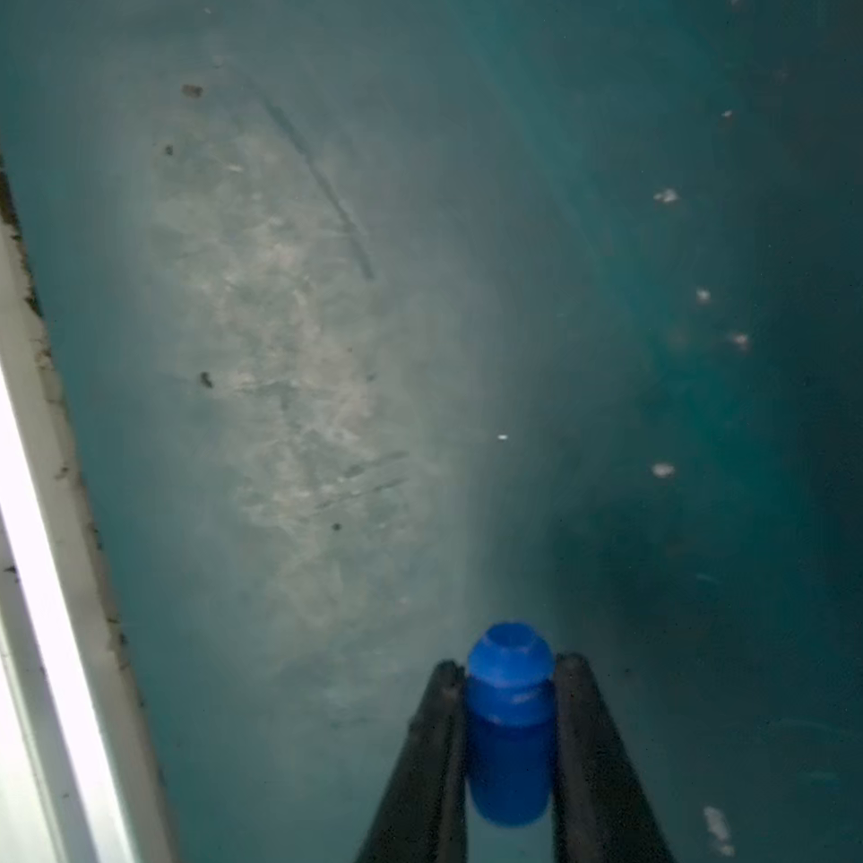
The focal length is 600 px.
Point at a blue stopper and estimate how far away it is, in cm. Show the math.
Location: (510, 667)
Opposite edges: (469, 724), (554, 724)
Size in pixels = 554 - 469 = 85 px
Physical size ≈ 1.2 cm
Distance = focal length * physical size / size in pixels = 600 * 1.2 / 85 = 8.5 cm
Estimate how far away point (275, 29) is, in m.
0.13
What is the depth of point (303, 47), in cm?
13.2
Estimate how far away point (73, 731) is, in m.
0.14
